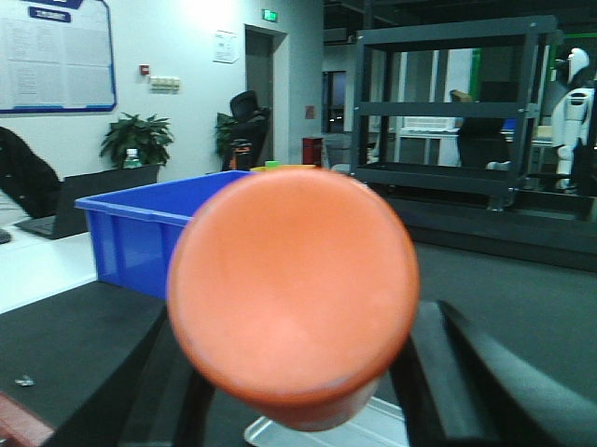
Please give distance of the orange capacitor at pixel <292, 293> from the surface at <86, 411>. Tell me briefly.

I get 39 mm.

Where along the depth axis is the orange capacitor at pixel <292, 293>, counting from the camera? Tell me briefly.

Roughly 87 mm from the viewpoint.

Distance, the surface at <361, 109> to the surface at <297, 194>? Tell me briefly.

1902 mm

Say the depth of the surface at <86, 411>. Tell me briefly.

About 75 mm from the camera.

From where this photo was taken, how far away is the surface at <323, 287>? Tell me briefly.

It's 87 mm away.

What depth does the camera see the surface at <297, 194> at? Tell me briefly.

Maybe 96 mm.

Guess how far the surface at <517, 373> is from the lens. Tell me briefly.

That's 78 mm.

